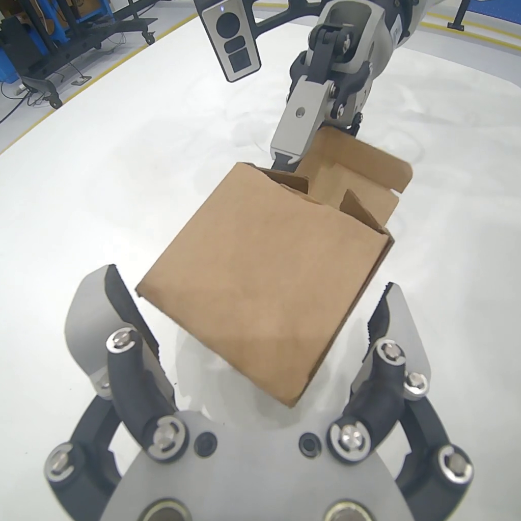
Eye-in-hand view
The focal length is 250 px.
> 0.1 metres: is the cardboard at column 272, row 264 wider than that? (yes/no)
no
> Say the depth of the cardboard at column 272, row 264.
Relative to the camera, the cardboard at column 272, row 264 sits at a depth of 10.7 centimetres.
